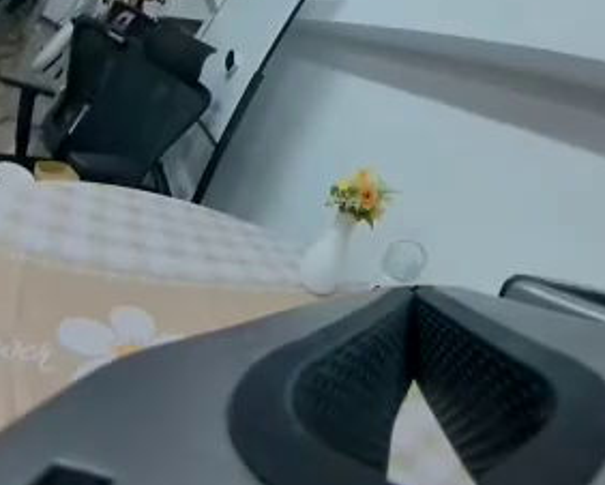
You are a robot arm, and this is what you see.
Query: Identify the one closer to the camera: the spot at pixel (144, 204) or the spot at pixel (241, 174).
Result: The spot at pixel (144, 204)
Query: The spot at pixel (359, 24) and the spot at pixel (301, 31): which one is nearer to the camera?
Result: The spot at pixel (359, 24)
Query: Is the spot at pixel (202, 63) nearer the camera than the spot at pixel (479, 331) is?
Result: No
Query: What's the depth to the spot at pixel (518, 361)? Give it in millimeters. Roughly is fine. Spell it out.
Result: Sixty-six millimetres
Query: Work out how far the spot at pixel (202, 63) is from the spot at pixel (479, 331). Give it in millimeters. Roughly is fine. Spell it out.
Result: One thousand three hundred fifteen millimetres
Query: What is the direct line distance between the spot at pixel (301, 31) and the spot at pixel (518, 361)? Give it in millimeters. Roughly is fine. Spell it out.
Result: One thousand seven hundred eleven millimetres
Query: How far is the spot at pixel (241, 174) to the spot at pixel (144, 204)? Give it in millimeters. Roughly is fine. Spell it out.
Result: Nine hundred sixteen millimetres
